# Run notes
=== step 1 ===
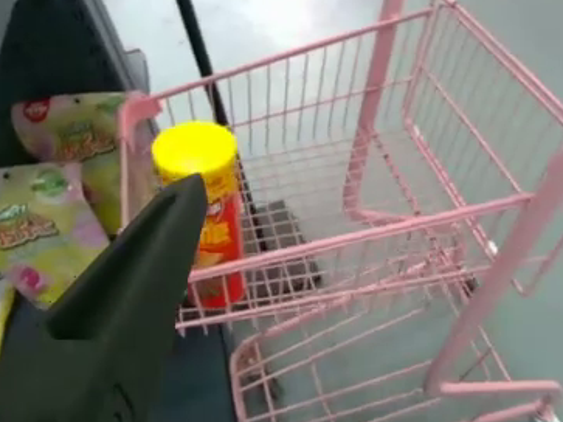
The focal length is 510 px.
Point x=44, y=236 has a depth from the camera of 0.7 meters.
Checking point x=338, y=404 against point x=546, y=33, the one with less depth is point x=338, y=404.
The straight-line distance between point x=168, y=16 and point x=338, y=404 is 1.9 meters.
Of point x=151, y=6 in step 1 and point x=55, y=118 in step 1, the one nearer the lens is point x=55, y=118 in step 1.
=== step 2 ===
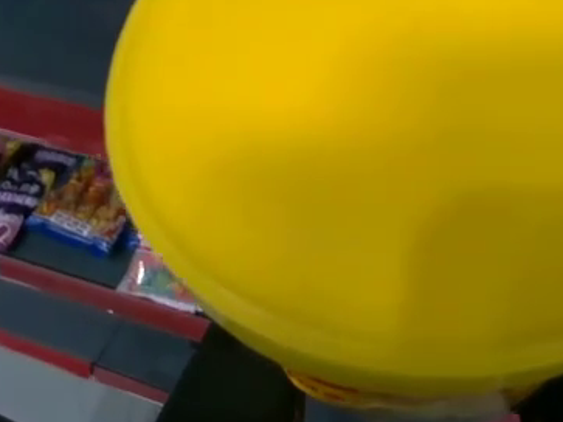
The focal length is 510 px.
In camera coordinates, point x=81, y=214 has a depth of 0.9 meters.
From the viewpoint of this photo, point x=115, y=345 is 1.2 meters away.
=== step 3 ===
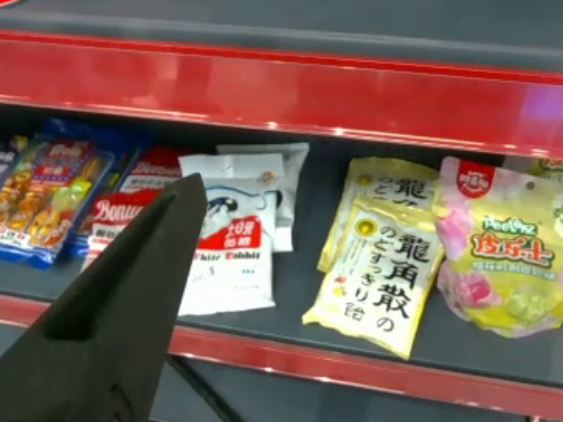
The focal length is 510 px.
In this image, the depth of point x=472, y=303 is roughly 0.5 meters.
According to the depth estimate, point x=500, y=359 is 0.6 meters from the camera.
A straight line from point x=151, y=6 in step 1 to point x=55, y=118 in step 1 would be 1.9 meters long.
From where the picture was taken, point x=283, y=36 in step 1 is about 2.2 meters away.
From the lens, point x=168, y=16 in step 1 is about 2.4 meters away.
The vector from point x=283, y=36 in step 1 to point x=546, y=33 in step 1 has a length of 1.1 meters.
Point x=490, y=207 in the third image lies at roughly 0.5 meters from the camera.
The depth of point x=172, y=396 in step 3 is 1.0 meters.
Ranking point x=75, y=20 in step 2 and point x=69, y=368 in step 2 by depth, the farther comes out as point x=69, y=368 in step 2.
